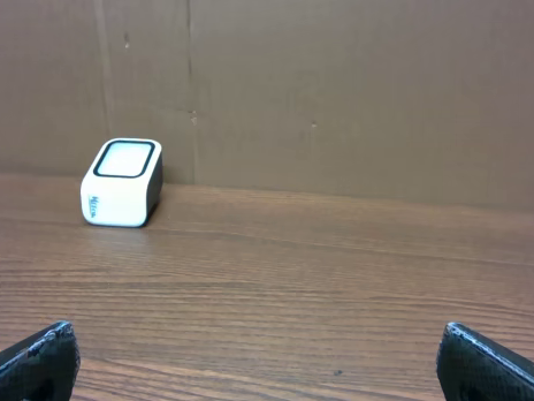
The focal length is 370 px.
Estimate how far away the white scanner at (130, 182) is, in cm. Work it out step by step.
True size ≈ 10.3 cm
Edge pixels: (83, 179), (161, 185)
Apparent size = √((161 − 83)² + (185 − 179)²) = 78 px
Depth = focal length × true size ÷ apparent size = 370 × 10.3 ÷ 78 = 48.9 cm
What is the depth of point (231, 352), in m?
0.321
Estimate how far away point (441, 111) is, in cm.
55.6
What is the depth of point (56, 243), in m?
0.465
